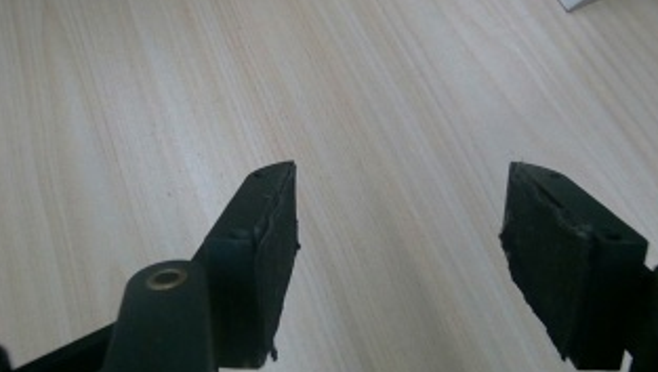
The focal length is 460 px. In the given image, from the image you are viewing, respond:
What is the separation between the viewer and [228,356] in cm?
7.7

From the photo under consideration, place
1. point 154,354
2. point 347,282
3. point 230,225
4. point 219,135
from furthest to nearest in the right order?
1. point 219,135
2. point 347,282
3. point 230,225
4. point 154,354

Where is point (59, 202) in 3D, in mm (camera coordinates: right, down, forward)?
(-118, 7, 209)

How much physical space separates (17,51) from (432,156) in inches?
8.17

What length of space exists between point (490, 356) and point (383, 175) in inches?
3.32

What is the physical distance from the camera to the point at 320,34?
0.22m

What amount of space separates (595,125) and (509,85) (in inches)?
1.67

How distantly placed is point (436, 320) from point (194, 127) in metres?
0.14

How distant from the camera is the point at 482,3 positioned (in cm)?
21.8

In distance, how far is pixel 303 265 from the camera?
19.3 centimetres

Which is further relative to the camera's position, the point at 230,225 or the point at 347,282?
the point at 347,282

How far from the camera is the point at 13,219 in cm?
20.9

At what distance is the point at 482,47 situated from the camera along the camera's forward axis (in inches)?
8.32

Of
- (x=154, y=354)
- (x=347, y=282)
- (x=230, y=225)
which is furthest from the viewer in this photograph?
(x=347, y=282)

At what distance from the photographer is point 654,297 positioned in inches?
2.45

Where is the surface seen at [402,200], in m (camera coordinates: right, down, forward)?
(0.032, 0.006, 0.196)

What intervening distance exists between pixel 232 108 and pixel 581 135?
15.9 cm

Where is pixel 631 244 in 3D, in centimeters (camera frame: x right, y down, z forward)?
(4.5, 0.9, 6.5)

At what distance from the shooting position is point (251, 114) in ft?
0.70

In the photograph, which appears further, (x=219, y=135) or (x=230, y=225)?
(x=219, y=135)

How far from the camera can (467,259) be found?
18.7cm

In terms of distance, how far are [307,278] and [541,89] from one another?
0.446ft

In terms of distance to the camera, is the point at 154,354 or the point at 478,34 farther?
the point at 478,34
